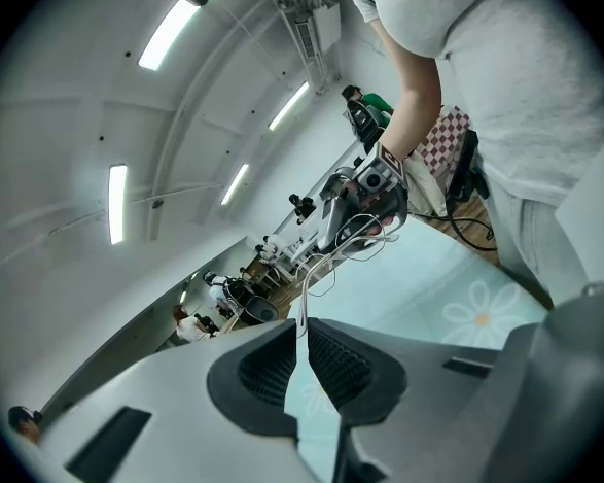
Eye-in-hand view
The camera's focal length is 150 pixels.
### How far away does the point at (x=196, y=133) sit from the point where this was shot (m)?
2.16 meters

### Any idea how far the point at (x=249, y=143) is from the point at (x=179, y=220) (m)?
2.69 meters

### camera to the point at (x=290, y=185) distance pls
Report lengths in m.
4.36 meters

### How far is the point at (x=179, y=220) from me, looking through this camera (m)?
3.36 meters

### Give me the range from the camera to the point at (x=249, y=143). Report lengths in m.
3.52 meters

